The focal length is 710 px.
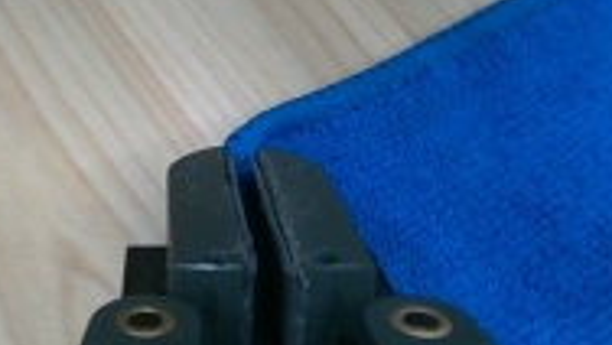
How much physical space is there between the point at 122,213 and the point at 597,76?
9.1cm

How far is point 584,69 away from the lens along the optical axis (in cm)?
14.2

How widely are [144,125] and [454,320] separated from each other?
7.3 centimetres

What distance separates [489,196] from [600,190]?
1.9 cm

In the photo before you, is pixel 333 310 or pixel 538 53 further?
pixel 538 53

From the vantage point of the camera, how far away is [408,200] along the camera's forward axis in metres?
0.126

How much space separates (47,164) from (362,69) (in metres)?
0.062

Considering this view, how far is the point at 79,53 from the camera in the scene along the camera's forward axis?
0.434ft

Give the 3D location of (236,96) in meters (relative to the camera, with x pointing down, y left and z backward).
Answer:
(-0.014, 0.013, -0.133)

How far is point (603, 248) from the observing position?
0.126 m

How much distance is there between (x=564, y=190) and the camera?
130 mm

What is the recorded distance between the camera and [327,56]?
0.457 ft

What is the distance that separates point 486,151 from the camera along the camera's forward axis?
0.131 m

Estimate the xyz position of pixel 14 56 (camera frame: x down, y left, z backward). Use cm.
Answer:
(-2.3, 5.7, -13.0)

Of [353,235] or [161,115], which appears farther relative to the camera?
[161,115]

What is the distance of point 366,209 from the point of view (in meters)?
0.123

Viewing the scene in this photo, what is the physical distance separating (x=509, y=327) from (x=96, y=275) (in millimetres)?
63

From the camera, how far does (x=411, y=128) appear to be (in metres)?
0.132

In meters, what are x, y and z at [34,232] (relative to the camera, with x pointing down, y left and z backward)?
(0.010, 0.046, -0.115)
